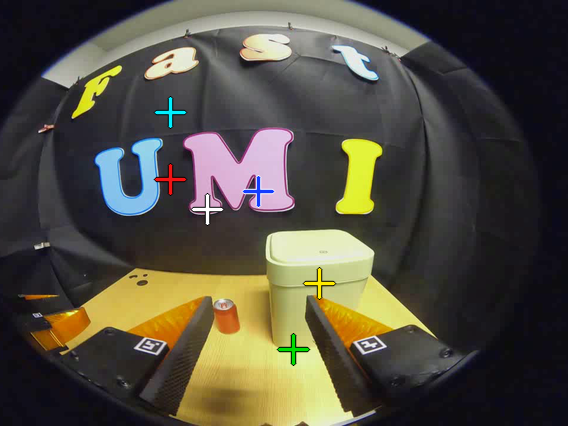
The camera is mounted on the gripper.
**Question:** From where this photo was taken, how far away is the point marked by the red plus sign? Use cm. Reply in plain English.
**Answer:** The point marked by the red plus sign appears at a camera distance of 54.2 cm.

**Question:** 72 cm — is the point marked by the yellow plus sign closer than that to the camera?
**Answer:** Yes

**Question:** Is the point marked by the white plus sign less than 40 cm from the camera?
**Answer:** No

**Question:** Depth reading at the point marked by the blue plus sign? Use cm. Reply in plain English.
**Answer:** In camera coordinates, the point marked by the blue plus sign has a depth of 60.0 cm.

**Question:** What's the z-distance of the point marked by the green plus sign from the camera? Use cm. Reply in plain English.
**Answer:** Looking through the camera, the point marked by the green plus sign is about 34.9 cm away.

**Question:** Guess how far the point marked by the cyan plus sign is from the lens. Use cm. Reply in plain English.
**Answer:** In this image, the depth of the point marked by the cyan plus sign is roughly 46.4 cm.

